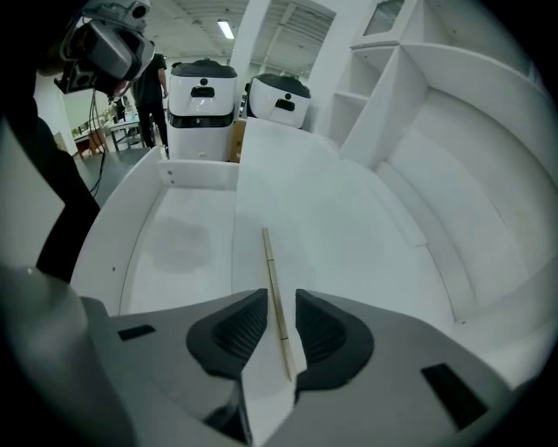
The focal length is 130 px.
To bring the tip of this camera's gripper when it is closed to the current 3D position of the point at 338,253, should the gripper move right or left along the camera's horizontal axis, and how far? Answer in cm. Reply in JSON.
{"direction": "right", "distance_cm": 8.9}

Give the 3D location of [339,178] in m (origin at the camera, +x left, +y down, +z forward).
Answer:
(-0.163, -0.128, 0.336)

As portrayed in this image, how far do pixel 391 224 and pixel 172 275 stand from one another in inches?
19.92

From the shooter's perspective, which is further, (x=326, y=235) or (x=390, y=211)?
(x=390, y=211)

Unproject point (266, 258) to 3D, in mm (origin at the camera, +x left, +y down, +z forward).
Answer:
(16, 37, 141)

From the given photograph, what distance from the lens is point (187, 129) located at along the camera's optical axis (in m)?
0.750

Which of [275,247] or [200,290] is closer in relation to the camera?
[275,247]

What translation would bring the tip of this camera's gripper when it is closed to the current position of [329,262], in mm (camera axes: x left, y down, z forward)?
(-70, -4, 56)

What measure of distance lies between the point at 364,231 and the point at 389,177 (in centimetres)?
45.4

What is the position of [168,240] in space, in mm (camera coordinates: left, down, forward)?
(241, 34, 231)

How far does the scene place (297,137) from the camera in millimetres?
482

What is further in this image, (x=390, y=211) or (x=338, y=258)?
(x=390, y=211)

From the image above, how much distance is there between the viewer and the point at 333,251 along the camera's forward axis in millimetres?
174

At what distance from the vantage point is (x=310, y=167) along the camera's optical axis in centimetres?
32.1

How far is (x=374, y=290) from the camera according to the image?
6.09 inches

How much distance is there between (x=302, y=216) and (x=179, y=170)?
34.1 centimetres

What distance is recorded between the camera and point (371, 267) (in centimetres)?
17.8

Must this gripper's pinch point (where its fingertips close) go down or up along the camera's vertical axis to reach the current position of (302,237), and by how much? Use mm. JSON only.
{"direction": "up", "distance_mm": 37}

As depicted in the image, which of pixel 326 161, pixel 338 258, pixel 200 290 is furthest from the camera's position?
pixel 326 161

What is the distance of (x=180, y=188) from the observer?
31.9 centimetres

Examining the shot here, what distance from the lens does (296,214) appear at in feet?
0.643

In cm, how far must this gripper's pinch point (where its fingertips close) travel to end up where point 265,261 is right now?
3.6

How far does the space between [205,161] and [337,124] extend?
27.12 inches

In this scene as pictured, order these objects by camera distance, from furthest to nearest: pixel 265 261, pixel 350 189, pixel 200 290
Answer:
1. pixel 350 189
2. pixel 200 290
3. pixel 265 261

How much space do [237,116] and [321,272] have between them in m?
1.462

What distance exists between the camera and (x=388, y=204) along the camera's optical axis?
0.351 metres

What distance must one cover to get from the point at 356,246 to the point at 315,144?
0.469 meters
